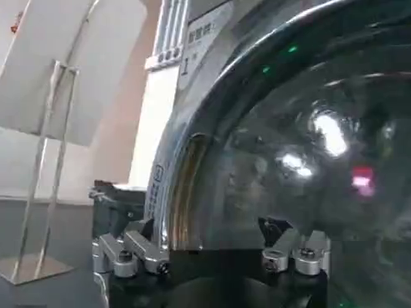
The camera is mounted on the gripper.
Q1. Estimate the distance between the camera and the spot at x=0, y=89. (in metres)
A1. Its depth is about 1.15 meters.

Q2. Estimate the distance between the camera and the spot at x=49, y=56. (in metres)
A2. Its depth is about 1.26 meters.

Q3. Estimate the distance between the camera and the spot at x=219, y=142. (in metres)
A3. Its depth is about 0.38 meters.

Q4. Estimate the distance between the camera and the stand at x=59, y=75. (in metres)
A4. Its depth is about 1.32 meters.

Q5. Estimate the distance between the camera and the spot at x=29, y=164. (in metres)
A5. Its depth is about 2.99 meters.

Q6. Estimate the distance between the camera and the spot at x=33, y=94. (in metres)
A6. Its depth is about 1.26 meters.

